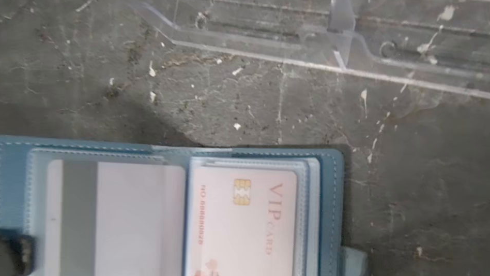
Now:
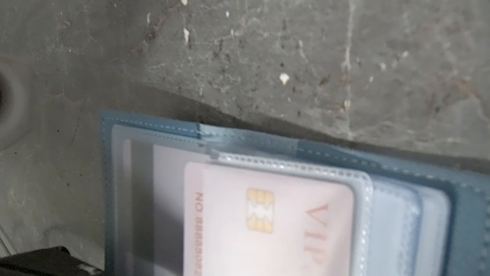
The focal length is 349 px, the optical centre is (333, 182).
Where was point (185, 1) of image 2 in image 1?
[153, 74]
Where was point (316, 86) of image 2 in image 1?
[260, 131]
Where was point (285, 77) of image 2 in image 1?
[237, 126]
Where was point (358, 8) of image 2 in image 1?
[285, 91]
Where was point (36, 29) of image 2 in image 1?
out of view
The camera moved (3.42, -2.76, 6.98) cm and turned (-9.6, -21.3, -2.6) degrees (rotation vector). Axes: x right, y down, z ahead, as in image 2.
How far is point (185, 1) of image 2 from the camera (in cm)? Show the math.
Same point in image 1: (153, 74)
Lens distortion: small, but non-square pixels can throw off triangulation
Estimated depth ≈ 13.1 cm
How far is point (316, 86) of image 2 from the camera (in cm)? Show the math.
Same point in image 1: (260, 131)
Lens distortion: small, but non-square pixels can throw off triangulation
Estimated depth ≈ 9.8 cm
